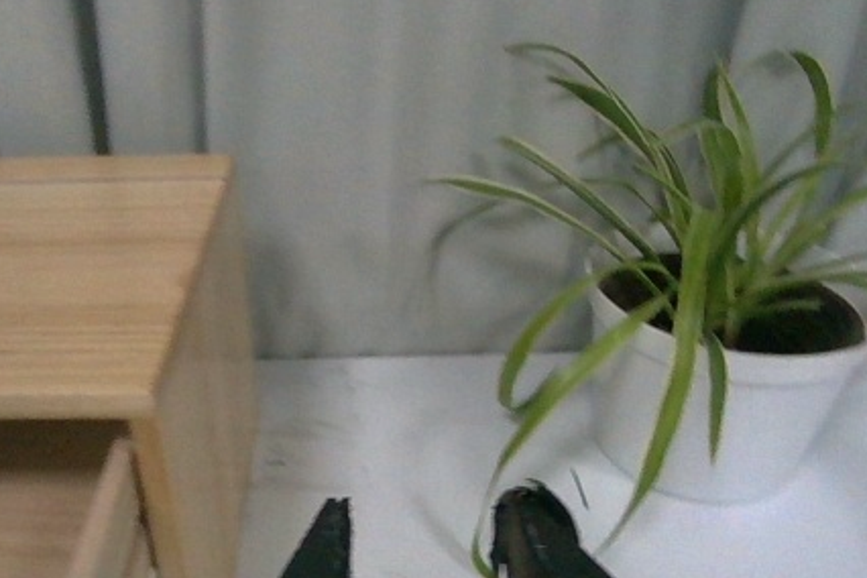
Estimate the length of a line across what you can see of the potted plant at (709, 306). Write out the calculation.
Physical size ≈ 28.9 cm
Endpoints: (709, 74), (709, 497)
Apparent size = 497 − 74 = 423 px
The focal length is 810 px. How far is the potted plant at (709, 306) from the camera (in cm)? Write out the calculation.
Distance from the camera = focal length × physical size ÷ apparent size = 810 × 28.9 ÷ 423 = 55.3 cm
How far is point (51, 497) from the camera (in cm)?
36.8
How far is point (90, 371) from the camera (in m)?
0.308
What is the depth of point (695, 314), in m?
0.451
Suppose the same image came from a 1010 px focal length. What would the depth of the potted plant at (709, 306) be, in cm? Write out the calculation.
Distance from the camera = focal length × physical size ÷ apparent size = 1010 × 28.9 ÷ 423 = 69.0 cm
